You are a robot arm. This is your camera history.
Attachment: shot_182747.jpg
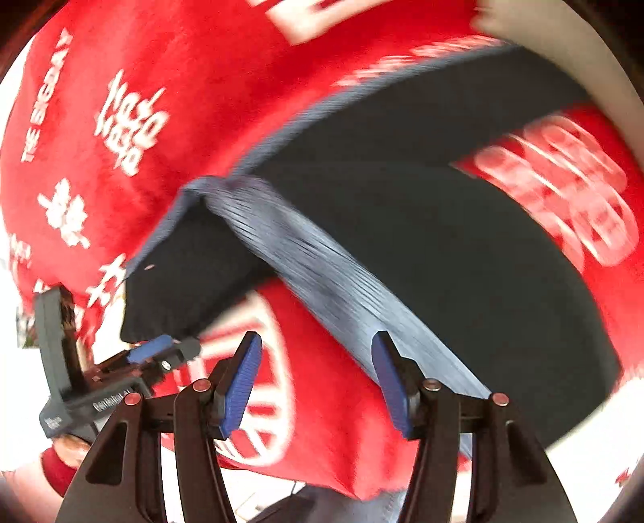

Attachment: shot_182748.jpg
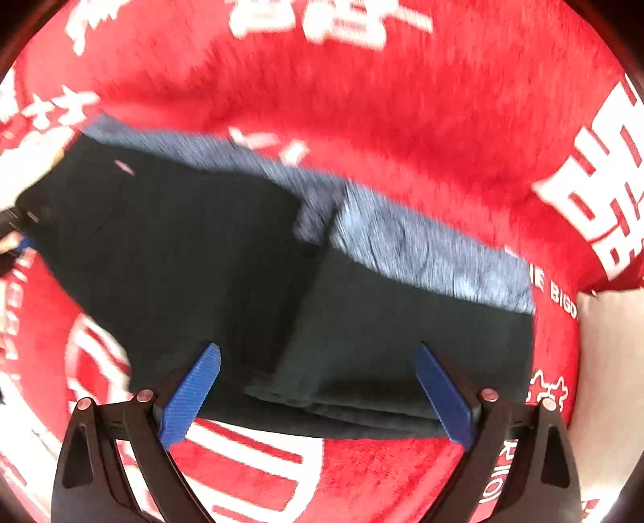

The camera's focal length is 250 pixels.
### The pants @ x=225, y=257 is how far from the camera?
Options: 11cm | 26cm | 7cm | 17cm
17cm

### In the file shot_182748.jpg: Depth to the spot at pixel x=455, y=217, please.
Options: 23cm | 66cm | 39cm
23cm

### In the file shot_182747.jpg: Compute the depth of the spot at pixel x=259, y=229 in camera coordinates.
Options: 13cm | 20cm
20cm

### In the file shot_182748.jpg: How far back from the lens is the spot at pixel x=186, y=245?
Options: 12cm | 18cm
18cm

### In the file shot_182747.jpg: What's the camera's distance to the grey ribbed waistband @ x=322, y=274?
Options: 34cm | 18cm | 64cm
18cm

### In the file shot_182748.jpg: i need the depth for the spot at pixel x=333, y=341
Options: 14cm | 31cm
14cm

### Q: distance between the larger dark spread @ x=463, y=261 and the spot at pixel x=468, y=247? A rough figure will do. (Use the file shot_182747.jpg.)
1cm

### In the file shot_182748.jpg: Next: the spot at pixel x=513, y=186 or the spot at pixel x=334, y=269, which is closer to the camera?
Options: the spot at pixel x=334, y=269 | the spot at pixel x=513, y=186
the spot at pixel x=334, y=269

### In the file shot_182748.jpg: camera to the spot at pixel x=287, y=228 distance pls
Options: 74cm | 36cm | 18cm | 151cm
18cm

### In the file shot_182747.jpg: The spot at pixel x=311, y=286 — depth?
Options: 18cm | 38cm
18cm

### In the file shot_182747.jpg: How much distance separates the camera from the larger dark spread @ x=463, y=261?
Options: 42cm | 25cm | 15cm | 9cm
15cm

